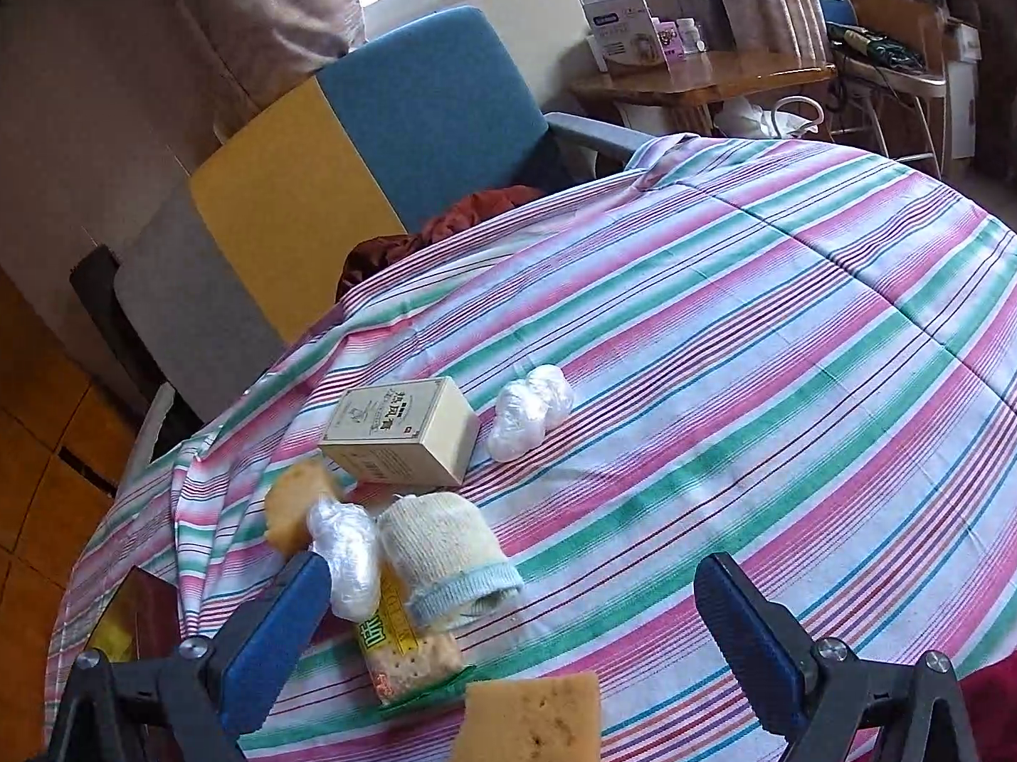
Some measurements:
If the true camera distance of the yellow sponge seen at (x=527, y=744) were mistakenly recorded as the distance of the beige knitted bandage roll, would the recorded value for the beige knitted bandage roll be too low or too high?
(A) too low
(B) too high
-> A
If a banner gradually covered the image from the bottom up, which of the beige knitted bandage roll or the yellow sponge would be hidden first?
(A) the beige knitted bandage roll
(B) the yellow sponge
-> B
